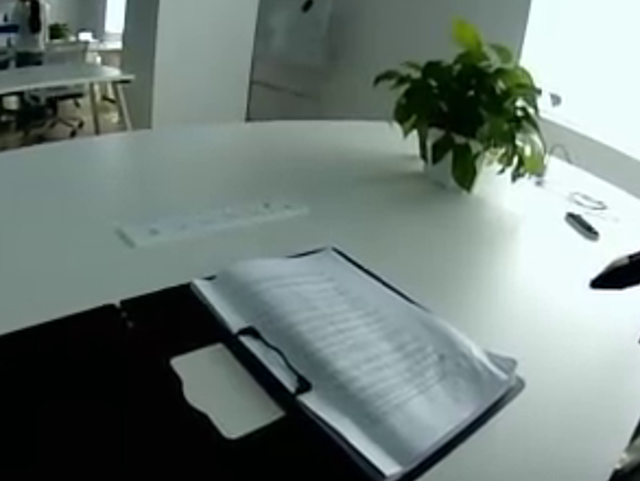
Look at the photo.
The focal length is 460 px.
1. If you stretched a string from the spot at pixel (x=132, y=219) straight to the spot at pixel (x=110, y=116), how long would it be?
349.4 cm
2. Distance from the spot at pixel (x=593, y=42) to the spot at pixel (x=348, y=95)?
176.3 cm
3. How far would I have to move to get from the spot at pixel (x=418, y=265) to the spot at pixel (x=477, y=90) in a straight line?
48.6 cm
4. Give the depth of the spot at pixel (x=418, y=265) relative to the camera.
63.7 cm
